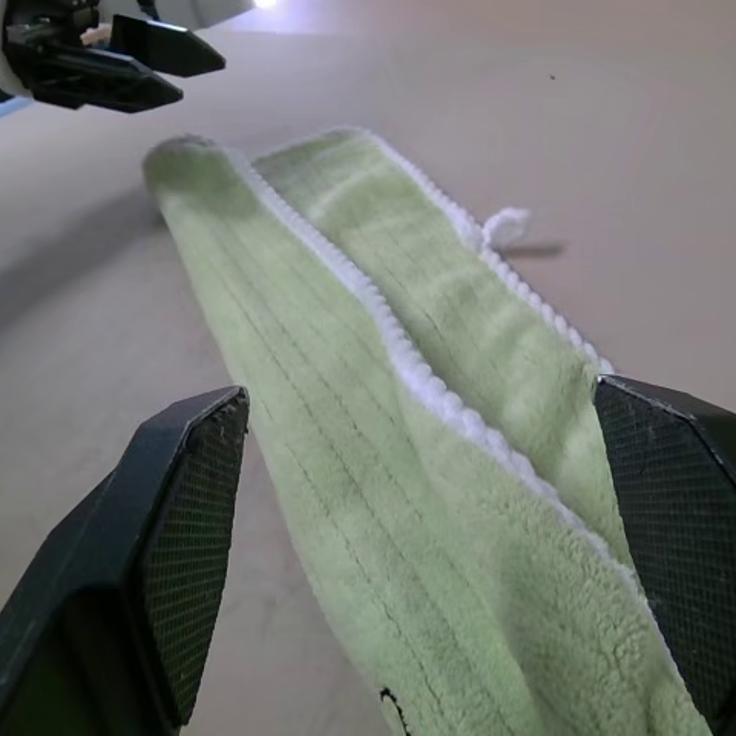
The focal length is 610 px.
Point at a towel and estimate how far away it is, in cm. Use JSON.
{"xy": [423, 417], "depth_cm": 20.0}
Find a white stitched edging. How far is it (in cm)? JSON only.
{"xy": [385, 321], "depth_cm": 25.0}
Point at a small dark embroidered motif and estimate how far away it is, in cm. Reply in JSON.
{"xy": [385, 693], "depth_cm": 14.8}
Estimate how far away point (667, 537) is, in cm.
7.8
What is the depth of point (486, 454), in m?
0.178
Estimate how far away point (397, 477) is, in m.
0.197
